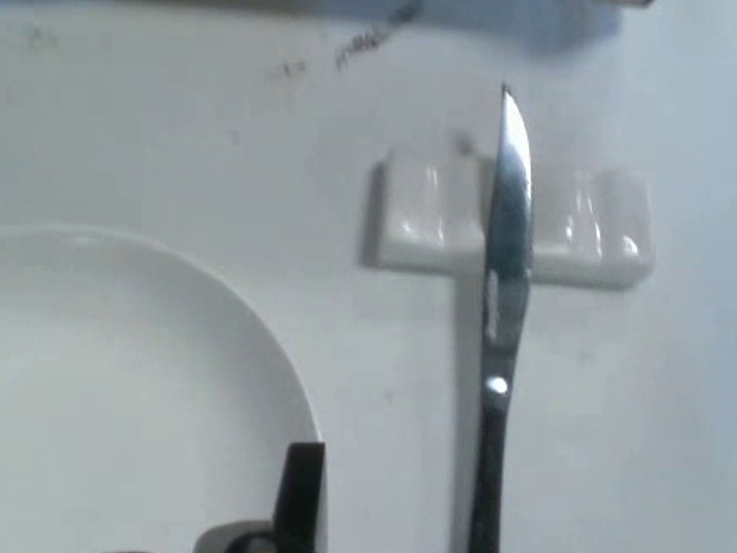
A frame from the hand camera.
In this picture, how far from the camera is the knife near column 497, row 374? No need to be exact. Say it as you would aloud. Three hundred eighty-five millimetres
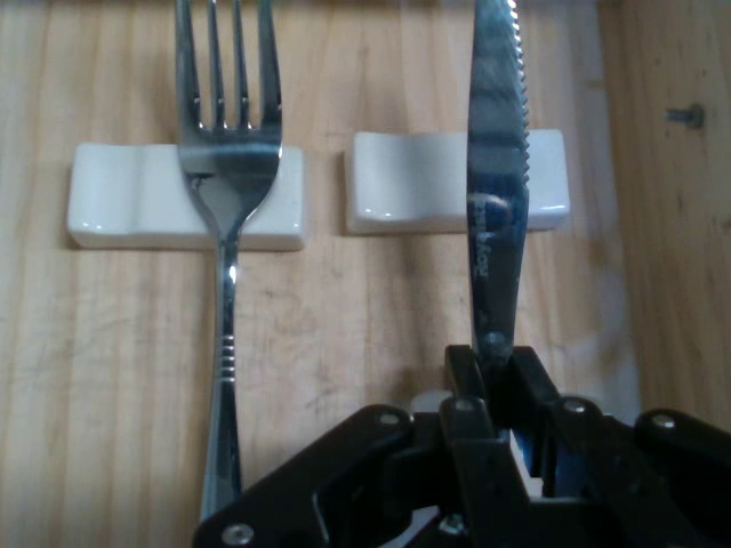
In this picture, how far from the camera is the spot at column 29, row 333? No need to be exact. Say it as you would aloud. Two hundred twenty-three millimetres
